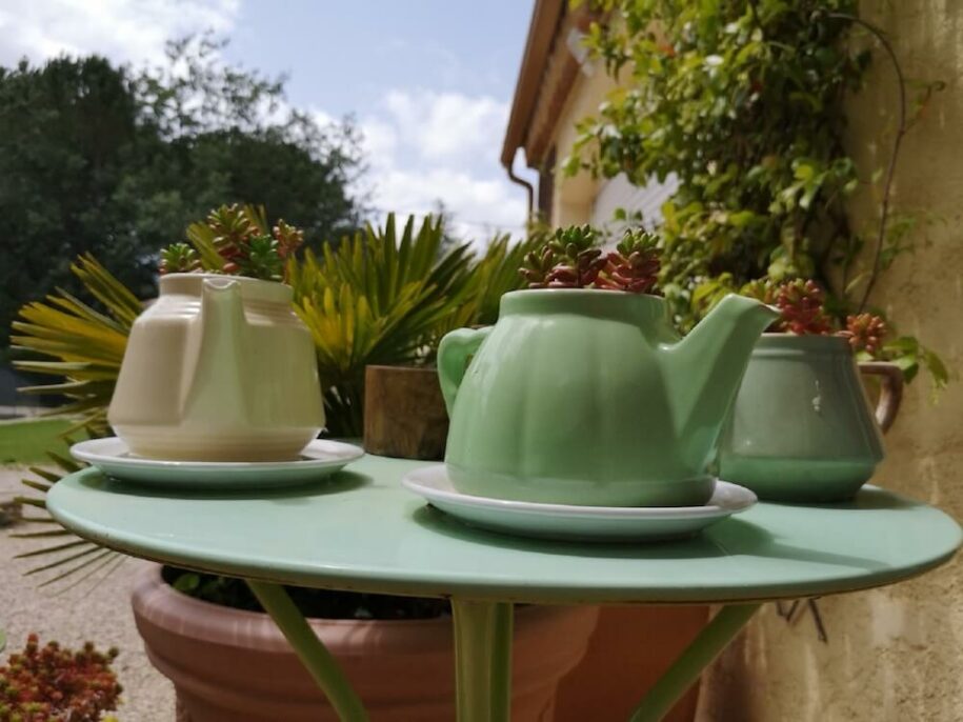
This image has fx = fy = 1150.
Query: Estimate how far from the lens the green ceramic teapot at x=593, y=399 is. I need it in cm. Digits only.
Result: 56.5
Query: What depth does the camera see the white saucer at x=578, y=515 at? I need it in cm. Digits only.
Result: 53.4
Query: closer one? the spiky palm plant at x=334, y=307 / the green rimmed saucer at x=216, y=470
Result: green rimmed saucer
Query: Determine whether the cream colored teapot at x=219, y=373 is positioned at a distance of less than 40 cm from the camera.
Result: No.
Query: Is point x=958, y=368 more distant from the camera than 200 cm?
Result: No.
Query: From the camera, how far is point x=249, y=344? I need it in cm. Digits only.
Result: 68.1
